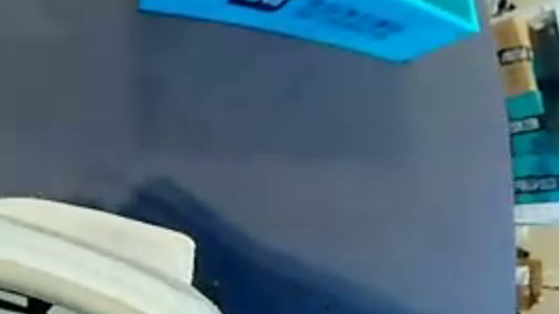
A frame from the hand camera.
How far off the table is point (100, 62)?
0.0cm

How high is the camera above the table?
39.8cm

